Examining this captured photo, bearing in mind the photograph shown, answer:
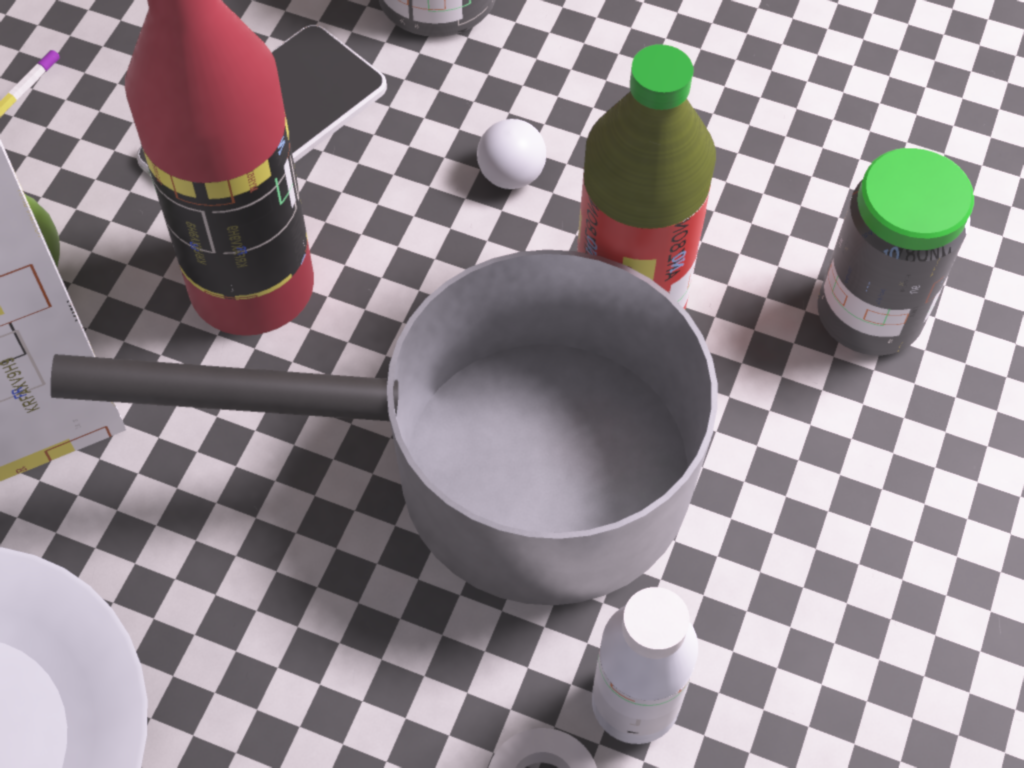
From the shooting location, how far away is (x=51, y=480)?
0.876 meters

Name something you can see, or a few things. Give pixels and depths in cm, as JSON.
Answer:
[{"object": "ball", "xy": [511, 154], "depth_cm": 94.4}, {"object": "jar", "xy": [895, 250], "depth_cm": 82.9}]

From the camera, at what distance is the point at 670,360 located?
86.4 cm

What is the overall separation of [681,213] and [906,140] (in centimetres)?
26.6

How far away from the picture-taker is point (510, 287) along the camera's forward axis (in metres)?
0.862

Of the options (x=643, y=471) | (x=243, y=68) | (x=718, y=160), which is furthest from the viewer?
(x=718, y=160)

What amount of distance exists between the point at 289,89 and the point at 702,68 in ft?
0.889

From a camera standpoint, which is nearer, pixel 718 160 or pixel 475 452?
pixel 475 452

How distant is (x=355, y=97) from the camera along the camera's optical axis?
3.291 ft

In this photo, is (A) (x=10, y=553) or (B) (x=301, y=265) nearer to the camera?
(A) (x=10, y=553)

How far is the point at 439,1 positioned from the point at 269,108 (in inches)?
10.29

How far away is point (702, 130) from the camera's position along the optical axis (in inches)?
31.16

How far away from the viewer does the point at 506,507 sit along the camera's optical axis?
86.6cm

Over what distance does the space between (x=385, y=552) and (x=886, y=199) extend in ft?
1.083

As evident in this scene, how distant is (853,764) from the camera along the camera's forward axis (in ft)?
2.629

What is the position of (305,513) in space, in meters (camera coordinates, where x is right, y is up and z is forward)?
(-0.115, -0.072, 0.868)

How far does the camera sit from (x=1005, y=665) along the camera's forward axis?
32.62 inches

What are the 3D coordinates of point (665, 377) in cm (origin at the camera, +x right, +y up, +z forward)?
(8.7, 0.4, 88.1)
